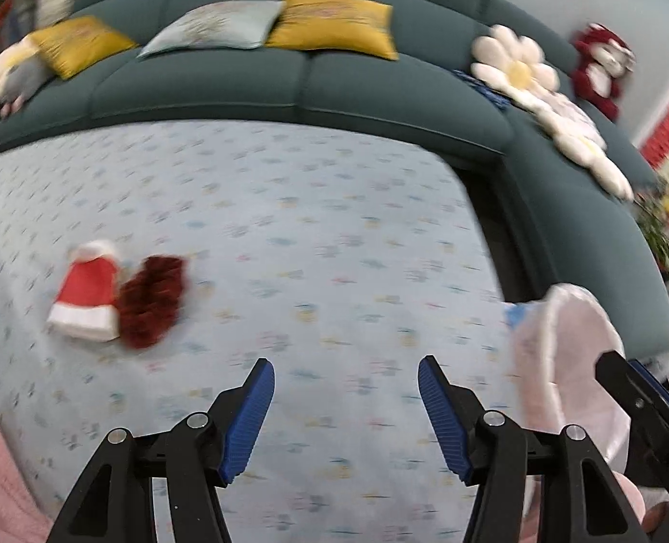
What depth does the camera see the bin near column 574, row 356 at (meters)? Roughly 0.369 m.
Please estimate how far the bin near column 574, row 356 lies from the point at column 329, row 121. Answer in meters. Roughly 0.801 m.
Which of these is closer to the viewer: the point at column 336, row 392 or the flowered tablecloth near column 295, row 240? The point at column 336, row 392.
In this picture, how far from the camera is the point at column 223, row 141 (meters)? Roughly 0.376 m.
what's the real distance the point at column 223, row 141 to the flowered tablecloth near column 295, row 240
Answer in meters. Roughly 0.208 m.
